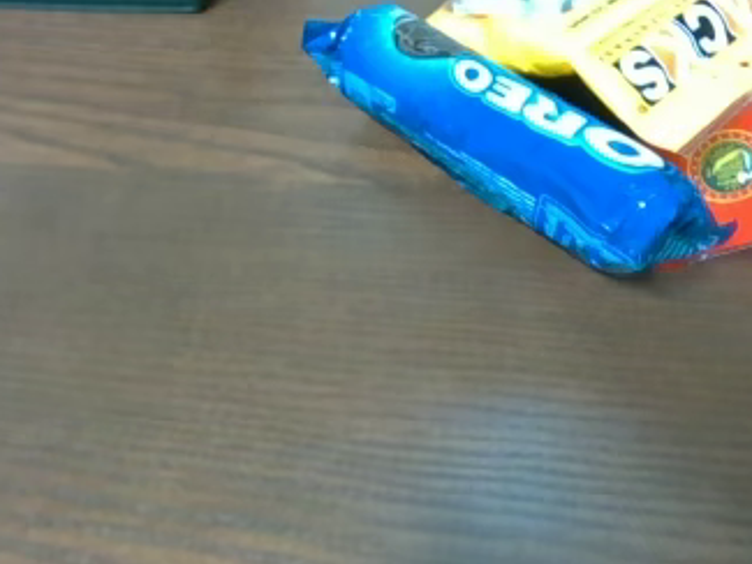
Determine whether the blue packet at (558, 172) is wider than 2 cm. Reply YES or NO.
YES
